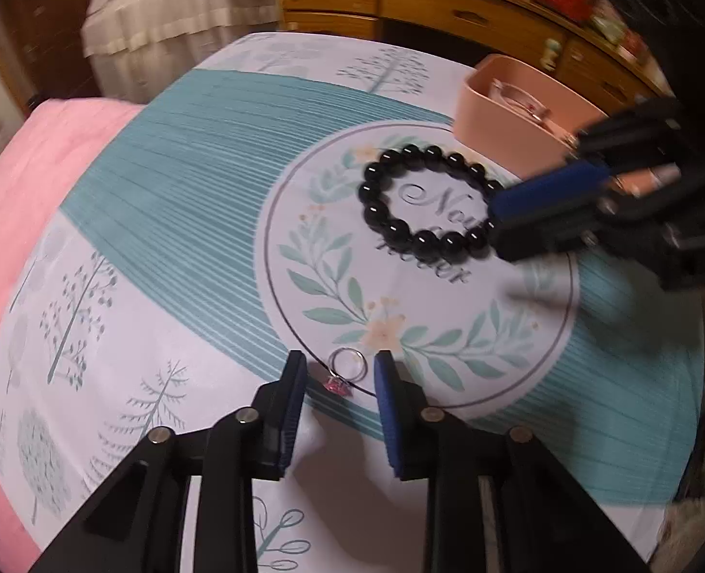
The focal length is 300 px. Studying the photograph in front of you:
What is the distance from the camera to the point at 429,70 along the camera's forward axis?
248 millimetres

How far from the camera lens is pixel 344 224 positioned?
167 millimetres

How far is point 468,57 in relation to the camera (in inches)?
26.77

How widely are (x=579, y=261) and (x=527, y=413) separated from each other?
112 mm

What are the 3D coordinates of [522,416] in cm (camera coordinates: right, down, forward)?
(8.9, 6.8, 12.6)

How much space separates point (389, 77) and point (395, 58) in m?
0.056

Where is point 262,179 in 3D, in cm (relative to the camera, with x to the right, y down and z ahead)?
(-6.0, -7.1, 18.1)

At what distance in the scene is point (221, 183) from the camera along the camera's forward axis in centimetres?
18.0

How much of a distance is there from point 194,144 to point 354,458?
247mm

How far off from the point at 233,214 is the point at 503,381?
182 millimetres

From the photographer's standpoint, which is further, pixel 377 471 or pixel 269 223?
pixel 269 223

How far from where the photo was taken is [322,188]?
17.8 centimetres

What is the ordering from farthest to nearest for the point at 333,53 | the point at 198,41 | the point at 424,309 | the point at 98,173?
the point at 198,41
the point at 333,53
the point at 98,173
the point at 424,309

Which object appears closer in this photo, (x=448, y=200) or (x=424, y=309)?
(x=424, y=309)

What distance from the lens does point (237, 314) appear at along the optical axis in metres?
0.146

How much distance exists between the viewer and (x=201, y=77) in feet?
0.815

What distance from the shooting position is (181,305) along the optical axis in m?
0.147

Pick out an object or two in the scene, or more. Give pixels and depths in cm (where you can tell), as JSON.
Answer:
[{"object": "small silver ring", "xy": [346, 364]}, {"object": "cloth", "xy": [179, 177], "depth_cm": 18.4}, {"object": "tiny pink stone", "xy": [338, 386], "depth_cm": 13.4}]
